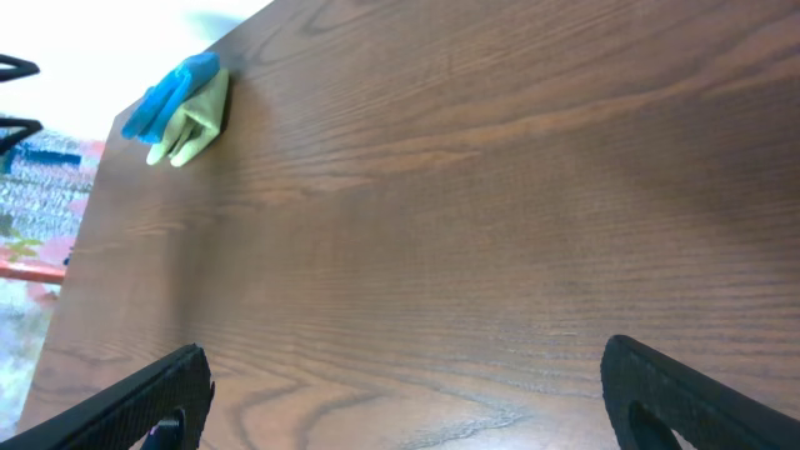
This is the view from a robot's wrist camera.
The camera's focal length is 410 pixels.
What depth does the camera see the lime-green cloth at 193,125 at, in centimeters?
57.2 cm

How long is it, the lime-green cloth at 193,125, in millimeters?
158 mm

